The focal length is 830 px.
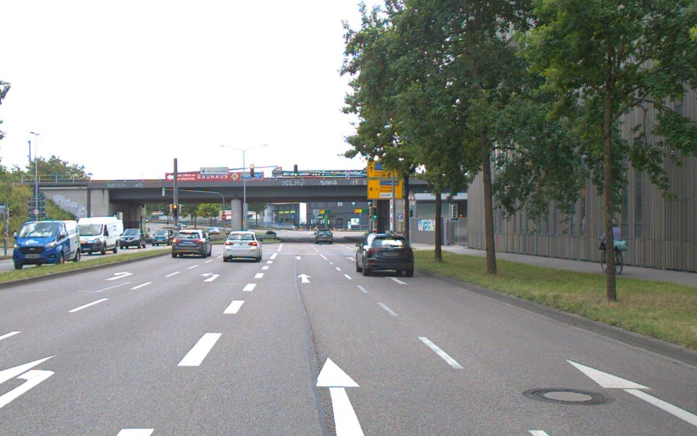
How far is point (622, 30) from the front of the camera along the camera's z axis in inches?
624

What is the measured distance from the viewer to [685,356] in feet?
34.7

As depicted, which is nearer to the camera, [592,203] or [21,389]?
[21,389]

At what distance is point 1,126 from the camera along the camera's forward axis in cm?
4584

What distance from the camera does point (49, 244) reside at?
3516cm

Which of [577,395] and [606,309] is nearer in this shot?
[577,395]

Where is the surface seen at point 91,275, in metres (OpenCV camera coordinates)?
(-8.36, 1.78, 26.77)

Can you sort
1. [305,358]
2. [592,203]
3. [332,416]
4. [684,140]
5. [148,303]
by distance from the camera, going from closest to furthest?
[332,416] < [305,358] < [684,140] < [148,303] < [592,203]

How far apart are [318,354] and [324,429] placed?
3960 mm

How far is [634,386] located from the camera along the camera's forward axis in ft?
27.9

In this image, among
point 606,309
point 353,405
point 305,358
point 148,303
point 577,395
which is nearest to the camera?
point 353,405

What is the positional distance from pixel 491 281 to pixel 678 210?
9.86 m

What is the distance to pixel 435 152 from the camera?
1121 inches

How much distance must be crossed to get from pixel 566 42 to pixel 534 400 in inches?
393

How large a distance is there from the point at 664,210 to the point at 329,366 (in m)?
23.4

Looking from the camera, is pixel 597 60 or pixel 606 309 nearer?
pixel 606 309

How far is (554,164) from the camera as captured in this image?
2391cm

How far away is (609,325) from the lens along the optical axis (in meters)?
13.2

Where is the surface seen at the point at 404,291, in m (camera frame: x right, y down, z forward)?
(1.45, 1.83, 21.77)

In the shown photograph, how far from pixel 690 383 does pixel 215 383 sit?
16.2ft

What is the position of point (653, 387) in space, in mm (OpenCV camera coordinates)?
(3106, 1650, 8594)

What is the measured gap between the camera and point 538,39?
51.9 feet

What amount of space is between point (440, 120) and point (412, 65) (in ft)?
9.85
